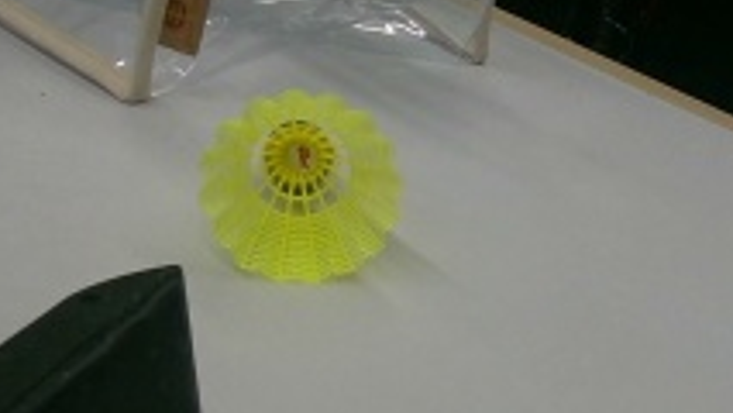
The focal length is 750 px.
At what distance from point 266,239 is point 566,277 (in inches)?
4.55

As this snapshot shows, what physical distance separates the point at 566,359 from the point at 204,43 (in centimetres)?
28.1

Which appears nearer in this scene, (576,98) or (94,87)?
(94,87)

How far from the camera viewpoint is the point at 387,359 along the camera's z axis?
0.24 meters

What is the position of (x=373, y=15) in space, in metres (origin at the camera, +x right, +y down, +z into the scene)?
(0.007, -0.129, 0.521)

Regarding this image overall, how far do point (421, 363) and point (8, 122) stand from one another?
0.670 ft

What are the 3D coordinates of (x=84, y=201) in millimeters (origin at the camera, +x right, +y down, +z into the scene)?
(-100, -1, 291)

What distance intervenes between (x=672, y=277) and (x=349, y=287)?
0.450 feet

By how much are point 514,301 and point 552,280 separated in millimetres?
24

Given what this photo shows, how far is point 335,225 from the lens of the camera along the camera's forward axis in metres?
0.27

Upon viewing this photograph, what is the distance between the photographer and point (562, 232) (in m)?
0.32

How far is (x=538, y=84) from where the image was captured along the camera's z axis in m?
0.47

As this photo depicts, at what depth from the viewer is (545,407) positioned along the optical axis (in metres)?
0.22

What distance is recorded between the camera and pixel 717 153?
1.357 ft

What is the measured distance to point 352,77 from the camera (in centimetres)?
42.9

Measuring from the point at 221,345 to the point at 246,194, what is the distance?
55 mm

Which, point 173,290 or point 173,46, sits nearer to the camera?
point 173,290

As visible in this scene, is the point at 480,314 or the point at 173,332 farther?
the point at 480,314

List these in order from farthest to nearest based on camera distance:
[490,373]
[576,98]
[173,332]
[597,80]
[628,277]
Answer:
[597,80] → [576,98] → [628,277] → [490,373] → [173,332]

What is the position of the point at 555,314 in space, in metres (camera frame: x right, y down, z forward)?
(0.069, 0.040, 0.265)

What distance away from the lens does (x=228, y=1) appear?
498mm

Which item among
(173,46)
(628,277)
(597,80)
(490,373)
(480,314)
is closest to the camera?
(490,373)

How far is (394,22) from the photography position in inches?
20.32
